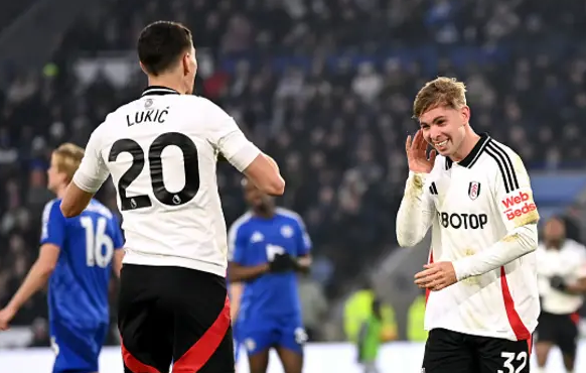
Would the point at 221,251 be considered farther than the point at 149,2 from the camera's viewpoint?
No

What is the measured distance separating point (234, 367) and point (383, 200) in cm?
3040

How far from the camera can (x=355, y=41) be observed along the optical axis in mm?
46131

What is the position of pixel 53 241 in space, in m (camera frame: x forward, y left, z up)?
(12.51, 1.30, -0.30)

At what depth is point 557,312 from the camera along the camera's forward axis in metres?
21.5

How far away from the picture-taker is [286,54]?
4616cm

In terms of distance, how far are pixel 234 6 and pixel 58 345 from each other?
3544cm

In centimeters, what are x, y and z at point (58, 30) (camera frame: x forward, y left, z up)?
(4905, 499, 332)

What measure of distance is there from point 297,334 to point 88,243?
12.6 feet

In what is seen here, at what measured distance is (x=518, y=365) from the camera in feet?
30.1

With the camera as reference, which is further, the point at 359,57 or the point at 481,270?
the point at 359,57

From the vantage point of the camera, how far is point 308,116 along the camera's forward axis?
42253mm

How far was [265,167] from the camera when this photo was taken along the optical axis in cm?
789

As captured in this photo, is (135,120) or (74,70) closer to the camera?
(135,120)

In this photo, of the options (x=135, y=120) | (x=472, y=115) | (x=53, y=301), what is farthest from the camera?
(x=472, y=115)

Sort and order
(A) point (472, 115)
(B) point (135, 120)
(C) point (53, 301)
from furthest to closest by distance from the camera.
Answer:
(A) point (472, 115)
(C) point (53, 301)
(B) point (135, 120)

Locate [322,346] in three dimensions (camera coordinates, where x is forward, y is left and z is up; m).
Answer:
(23.37, -0.30, -1.62)

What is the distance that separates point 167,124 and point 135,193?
28 cm

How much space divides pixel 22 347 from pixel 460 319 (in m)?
21.5

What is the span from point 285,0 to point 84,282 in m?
36.2

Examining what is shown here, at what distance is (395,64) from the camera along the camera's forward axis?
4410 centimetres

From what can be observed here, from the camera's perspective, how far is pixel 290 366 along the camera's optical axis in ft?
53.8

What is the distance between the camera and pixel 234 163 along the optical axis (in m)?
7.94
